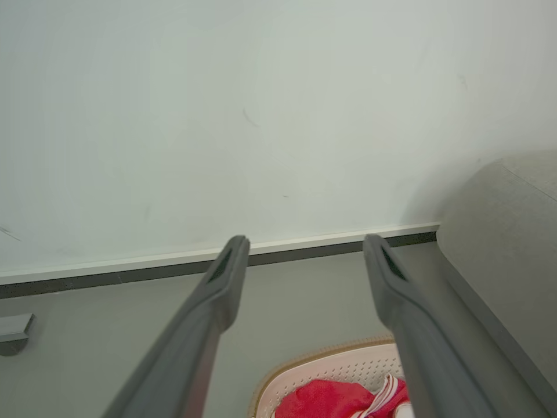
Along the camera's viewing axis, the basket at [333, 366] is 0.407 metres out.
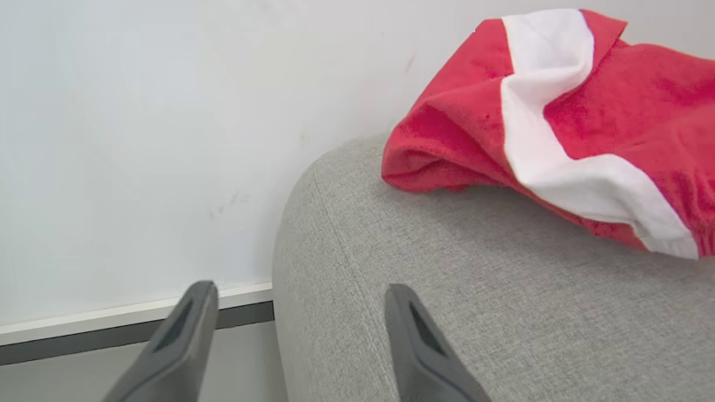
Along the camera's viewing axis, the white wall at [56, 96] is 0.410 metres out.
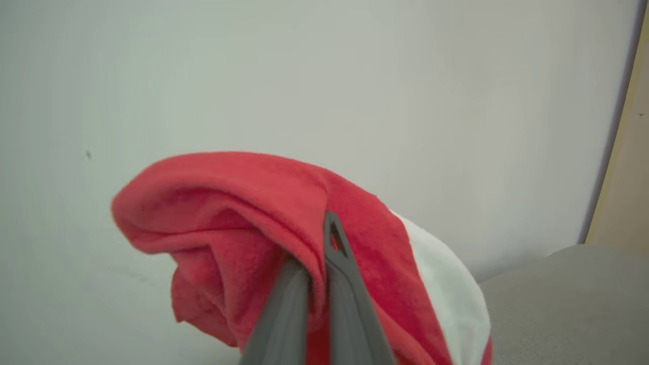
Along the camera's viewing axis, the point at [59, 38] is 0.235 metres out.
